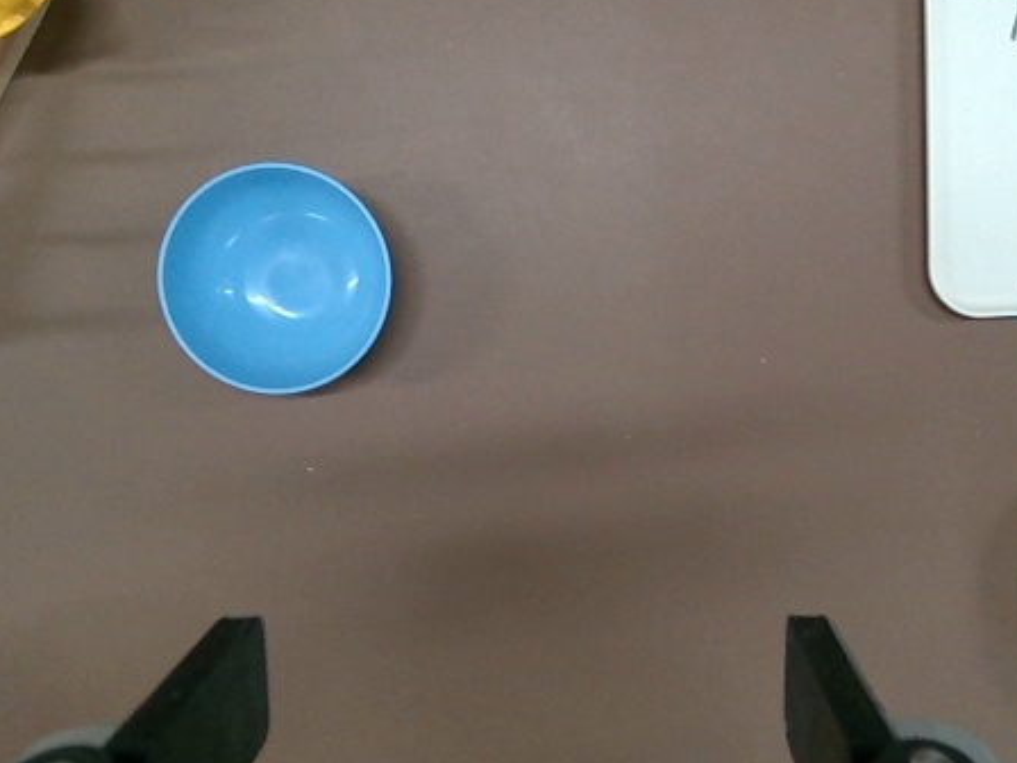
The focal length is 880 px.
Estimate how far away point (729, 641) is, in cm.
58.0
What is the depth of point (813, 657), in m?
0.132
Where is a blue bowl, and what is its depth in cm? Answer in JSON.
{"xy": [271, 260], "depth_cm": 54.4}
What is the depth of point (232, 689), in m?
0.136
